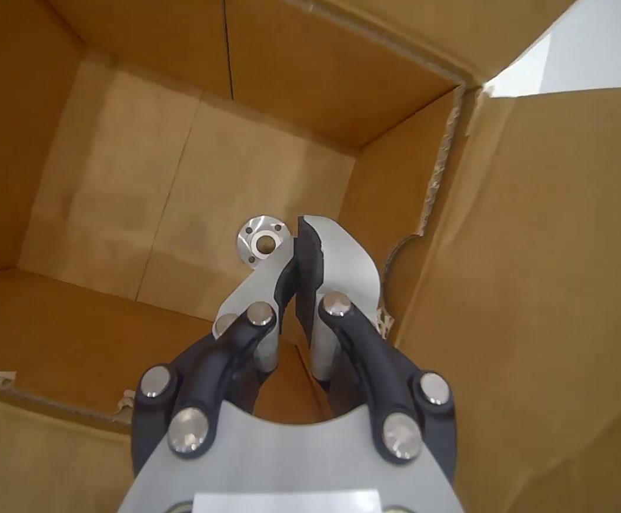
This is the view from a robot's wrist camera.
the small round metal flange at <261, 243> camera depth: 28.3 centimetres
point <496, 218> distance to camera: 14.1 centimetres
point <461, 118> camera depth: 16.2 centimetres
